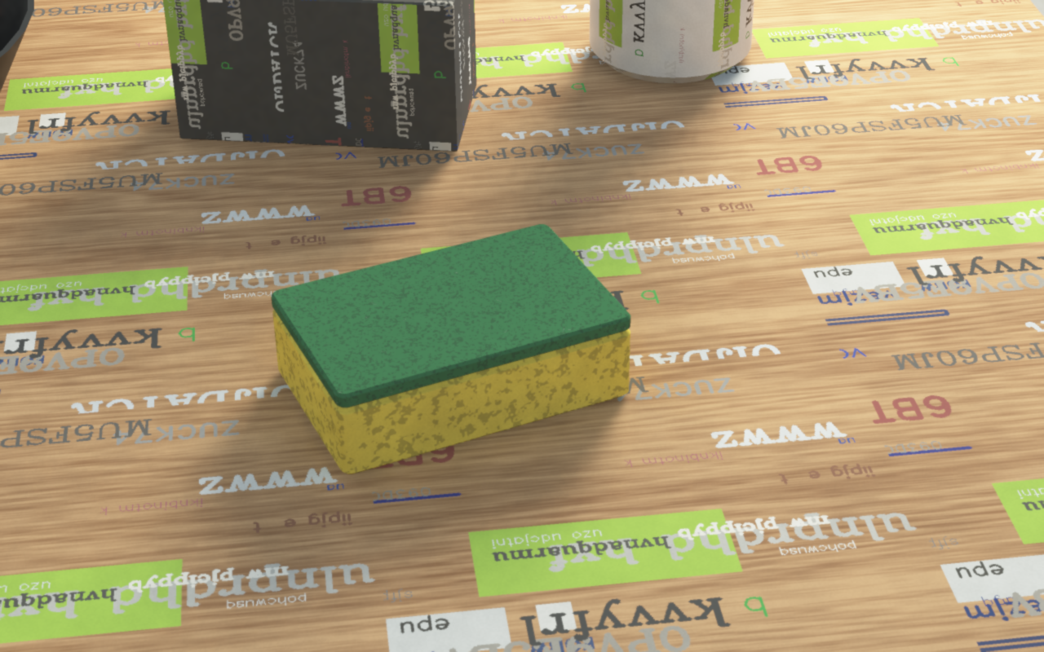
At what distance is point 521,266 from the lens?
0.718 m

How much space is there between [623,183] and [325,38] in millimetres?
144

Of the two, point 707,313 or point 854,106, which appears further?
point 854,106

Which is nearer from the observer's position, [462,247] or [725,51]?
[462,247]

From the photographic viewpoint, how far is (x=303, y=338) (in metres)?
0.681

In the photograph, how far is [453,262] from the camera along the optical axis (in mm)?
722

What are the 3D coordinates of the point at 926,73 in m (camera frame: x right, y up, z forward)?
(0.193, 0.121, 0.923)

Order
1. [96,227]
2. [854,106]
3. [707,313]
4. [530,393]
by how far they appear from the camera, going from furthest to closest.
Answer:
1. [854,106]
2. [96,227]
3. [707,313]
4. [530,393]

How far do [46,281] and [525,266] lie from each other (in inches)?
7.97

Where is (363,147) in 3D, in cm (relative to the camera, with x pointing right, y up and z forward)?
(-7.1, 8.1, 86.9)

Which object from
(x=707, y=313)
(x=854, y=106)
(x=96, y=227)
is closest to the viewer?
(x=707, y=313)

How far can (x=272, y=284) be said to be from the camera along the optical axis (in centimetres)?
77.6

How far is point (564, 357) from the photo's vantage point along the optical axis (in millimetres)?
686

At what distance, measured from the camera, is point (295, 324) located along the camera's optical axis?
2.258 ft

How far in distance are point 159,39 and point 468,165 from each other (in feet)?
0.669

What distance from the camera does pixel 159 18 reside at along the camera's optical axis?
3.224ft

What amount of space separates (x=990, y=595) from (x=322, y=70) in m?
0.385

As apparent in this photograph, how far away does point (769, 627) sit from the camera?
23.96 inches

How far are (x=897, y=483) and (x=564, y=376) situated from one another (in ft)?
0.403

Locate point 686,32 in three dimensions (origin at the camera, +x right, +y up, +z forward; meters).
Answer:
(0.076, 0.136, 0.896)

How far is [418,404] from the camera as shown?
0.668 metres

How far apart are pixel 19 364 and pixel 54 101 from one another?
0.216 metres
